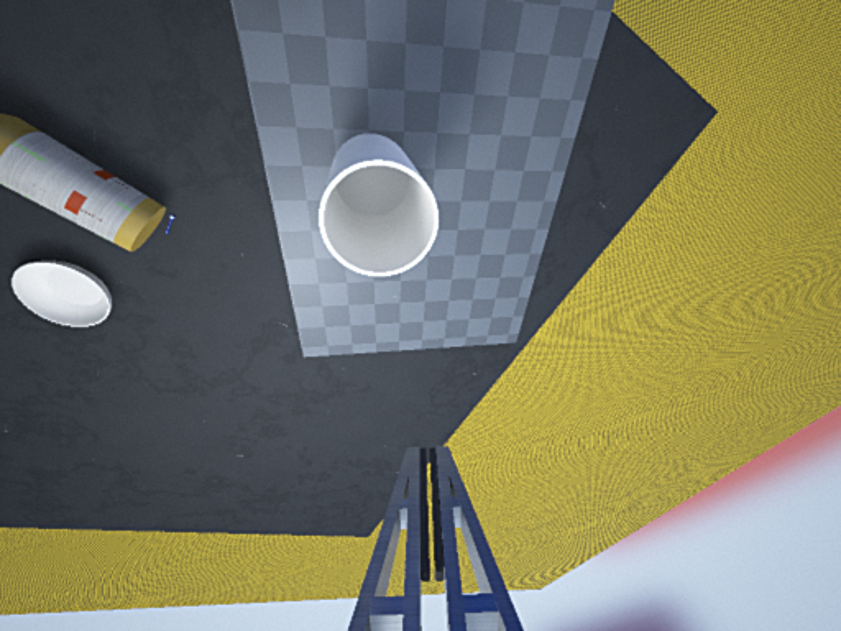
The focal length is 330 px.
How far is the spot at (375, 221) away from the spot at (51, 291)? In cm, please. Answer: 41
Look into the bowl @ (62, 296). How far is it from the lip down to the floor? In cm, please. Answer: 2
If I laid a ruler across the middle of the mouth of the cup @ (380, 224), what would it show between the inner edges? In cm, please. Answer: 9
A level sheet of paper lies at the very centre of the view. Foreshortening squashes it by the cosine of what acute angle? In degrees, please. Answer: 37
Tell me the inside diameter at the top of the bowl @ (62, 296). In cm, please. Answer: 9
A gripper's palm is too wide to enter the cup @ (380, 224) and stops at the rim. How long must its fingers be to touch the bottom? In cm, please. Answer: 14
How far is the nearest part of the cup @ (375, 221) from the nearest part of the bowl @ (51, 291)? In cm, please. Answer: 30
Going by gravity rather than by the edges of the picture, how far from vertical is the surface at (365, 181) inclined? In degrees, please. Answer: 90
